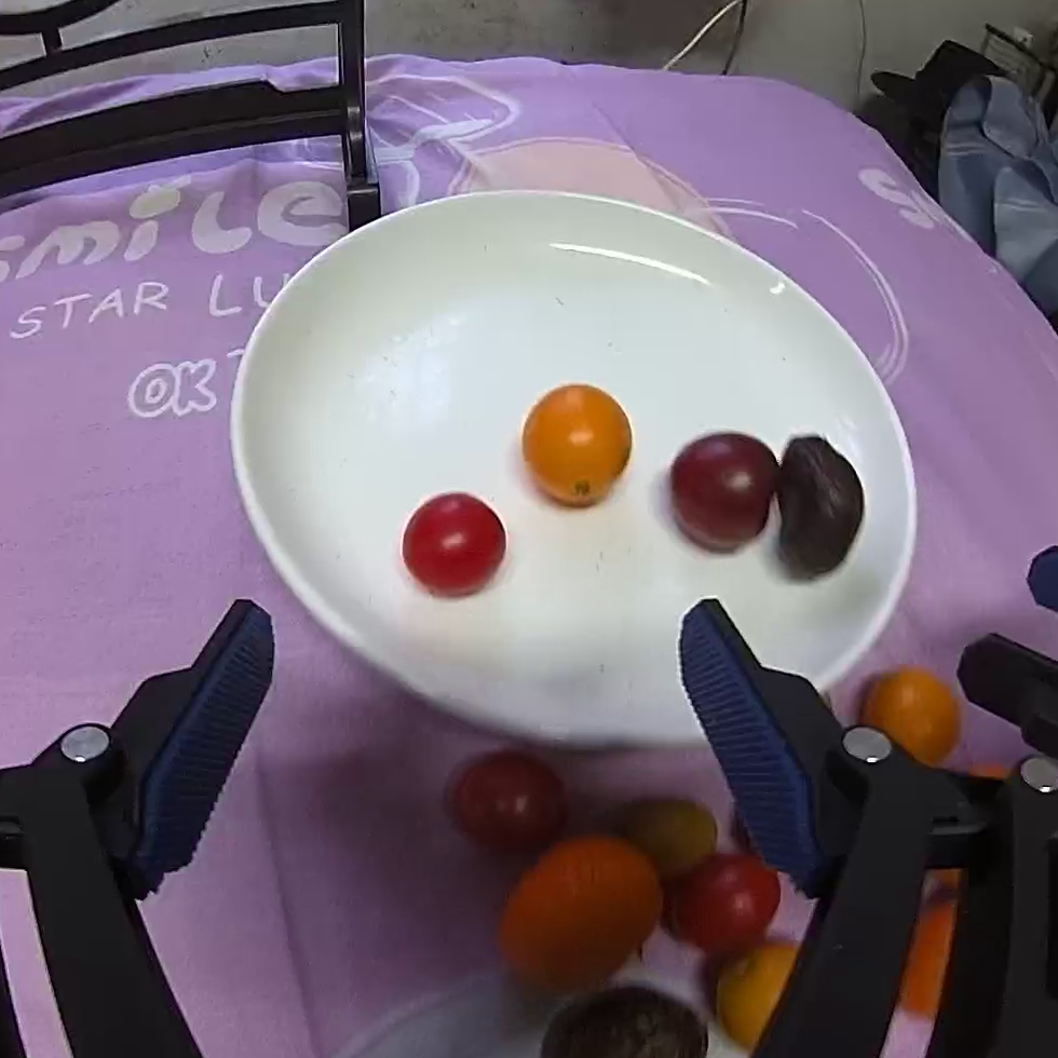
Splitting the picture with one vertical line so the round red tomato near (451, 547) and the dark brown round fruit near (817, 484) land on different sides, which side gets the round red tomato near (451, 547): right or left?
left

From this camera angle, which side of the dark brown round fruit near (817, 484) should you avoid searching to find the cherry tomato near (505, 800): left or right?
right

